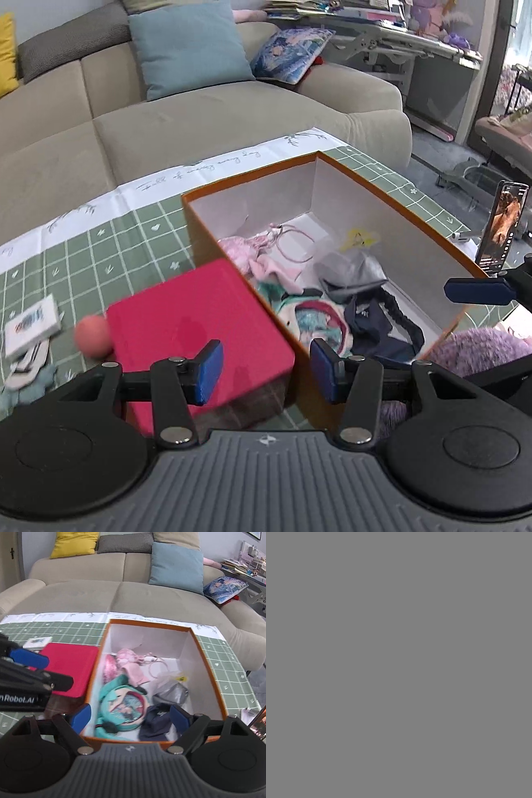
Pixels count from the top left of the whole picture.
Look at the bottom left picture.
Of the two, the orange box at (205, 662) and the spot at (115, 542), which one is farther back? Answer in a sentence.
Measured from the camera, the farther of the orange box at (205, 662) and the spot at (115, 542) is the spot at (115, 542).

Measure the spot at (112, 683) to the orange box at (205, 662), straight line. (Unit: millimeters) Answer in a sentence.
The real-world distance between the spot at (112, 683) and the orange box at (205, 662) is approximately 197 millimeters.

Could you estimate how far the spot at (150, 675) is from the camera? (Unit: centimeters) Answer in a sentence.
In this image, the depth of the spot at (150, 675) is roughly 38.7 centimeters.

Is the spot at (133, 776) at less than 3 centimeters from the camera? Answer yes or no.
No

